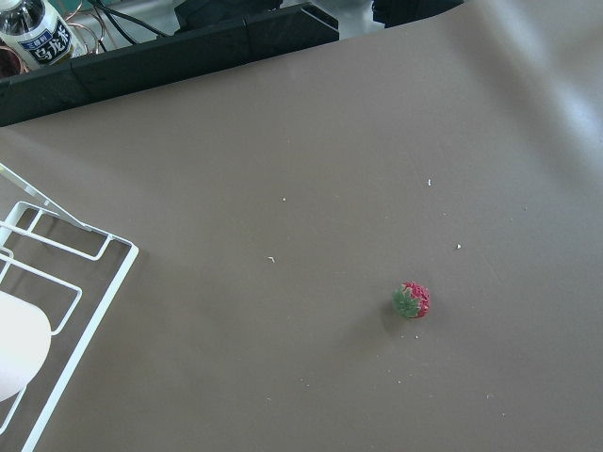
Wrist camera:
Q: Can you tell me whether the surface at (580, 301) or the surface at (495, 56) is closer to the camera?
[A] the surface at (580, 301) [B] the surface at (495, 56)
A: A
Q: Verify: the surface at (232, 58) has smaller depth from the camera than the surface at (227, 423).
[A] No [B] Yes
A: A
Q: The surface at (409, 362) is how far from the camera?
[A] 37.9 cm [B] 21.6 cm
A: A
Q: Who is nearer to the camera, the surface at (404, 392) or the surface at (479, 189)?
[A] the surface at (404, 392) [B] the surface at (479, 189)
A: A
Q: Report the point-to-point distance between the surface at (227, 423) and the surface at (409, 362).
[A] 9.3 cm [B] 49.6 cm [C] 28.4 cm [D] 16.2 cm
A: D
